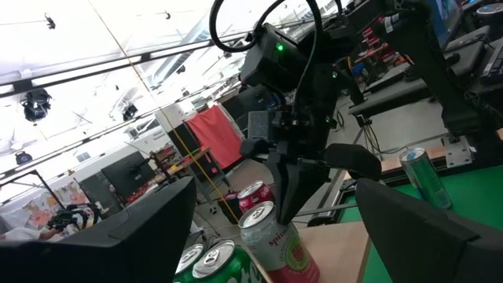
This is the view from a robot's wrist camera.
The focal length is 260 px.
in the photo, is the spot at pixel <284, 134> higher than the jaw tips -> Yes.
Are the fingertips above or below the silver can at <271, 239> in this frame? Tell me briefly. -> The fingertips appear above the silver can at <271, 239> in the frame.
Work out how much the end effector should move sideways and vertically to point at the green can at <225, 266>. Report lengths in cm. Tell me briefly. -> 4.0 cm left and 15.9 cm down, roughly.
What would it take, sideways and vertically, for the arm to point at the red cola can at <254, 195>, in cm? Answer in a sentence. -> Slide 1.0 cm left and 17.2 cm down.
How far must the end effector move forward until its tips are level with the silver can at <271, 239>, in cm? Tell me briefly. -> 15.9 cm from the fingertips.
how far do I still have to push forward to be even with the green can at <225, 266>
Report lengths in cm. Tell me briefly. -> Approx. 11.3 cm.
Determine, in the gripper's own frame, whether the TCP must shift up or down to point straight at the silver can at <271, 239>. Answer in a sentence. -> Shift down.
